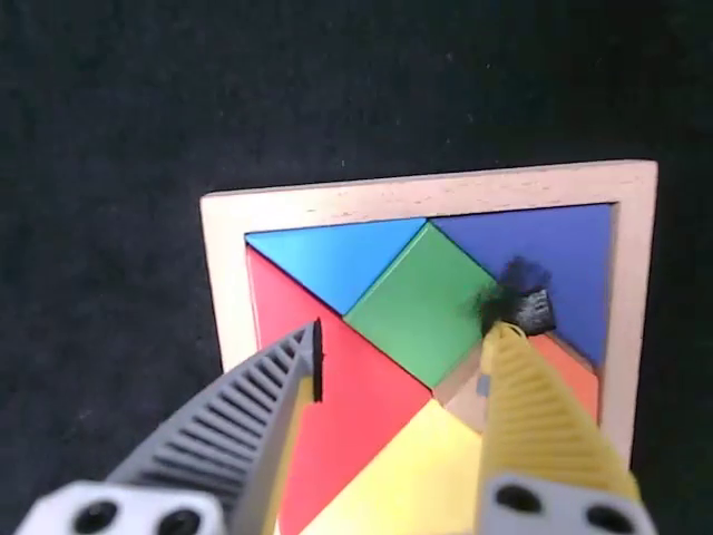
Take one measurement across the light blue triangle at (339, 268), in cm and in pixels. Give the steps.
True size ≈ 2.4 cm
Edge pixels: (336, 226), (344, 314)
Apparent size = √((344 − 336)² + (314 − 226)²) = 88 px
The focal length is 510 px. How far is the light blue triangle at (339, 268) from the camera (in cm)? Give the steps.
Depth = focal length × true size / apparent size = 510 × 2.4 / 88 = 13.9 cm
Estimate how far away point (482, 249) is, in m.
0.135
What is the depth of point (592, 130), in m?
0.131
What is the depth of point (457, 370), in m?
0.140
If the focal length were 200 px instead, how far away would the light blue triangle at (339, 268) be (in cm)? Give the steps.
Depth = focal length × true size / apparent size = 200 × 2.4 / 88 = 5.5 cm
